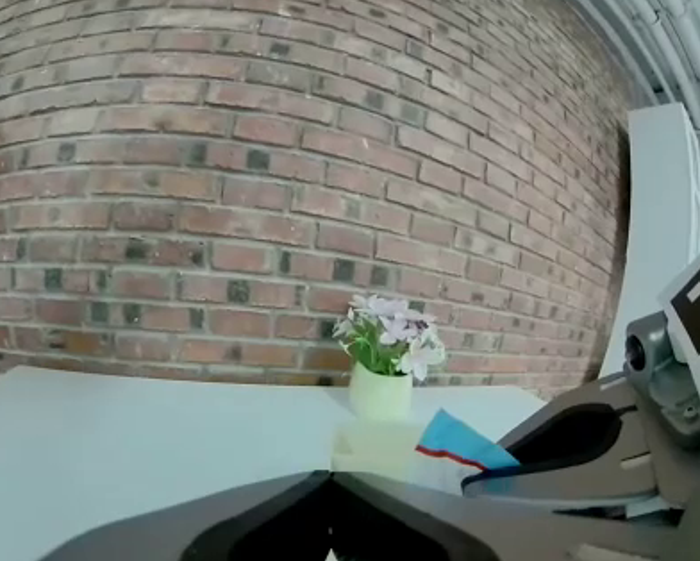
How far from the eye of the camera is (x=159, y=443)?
0.757 feet

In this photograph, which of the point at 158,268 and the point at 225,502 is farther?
the point at 158,268

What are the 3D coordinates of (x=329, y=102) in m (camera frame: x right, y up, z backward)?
(-0.032, 0.332, -0.477)

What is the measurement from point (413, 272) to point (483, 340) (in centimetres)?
28.1

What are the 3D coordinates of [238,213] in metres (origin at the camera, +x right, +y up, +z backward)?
(-0.184, 0.118, -0.438)

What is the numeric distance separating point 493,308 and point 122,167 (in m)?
0.835

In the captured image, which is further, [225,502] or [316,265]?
[316,265]

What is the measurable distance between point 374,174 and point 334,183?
8.1 centimetres

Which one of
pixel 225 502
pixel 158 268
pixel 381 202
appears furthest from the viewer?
pixel 381 202

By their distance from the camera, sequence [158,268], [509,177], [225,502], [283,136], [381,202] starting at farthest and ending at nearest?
[509,177] → [381,202] → [283,136] → [158,268] → [225,502]

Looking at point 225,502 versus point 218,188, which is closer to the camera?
point 225,502

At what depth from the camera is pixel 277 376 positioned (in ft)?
1.564

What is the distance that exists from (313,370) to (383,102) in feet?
1.797

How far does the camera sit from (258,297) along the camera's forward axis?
457 millimetres

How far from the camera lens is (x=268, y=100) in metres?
0.441

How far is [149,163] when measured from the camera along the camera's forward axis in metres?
0.379

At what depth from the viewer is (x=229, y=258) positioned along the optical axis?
1.433 ft

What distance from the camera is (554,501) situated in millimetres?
77

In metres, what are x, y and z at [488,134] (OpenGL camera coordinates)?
(0.330, 0.359, -0.609)

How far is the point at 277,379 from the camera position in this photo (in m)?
0.477

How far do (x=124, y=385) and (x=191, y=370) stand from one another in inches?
4.83

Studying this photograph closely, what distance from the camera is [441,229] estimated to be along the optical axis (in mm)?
579

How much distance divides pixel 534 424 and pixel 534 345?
0.767m
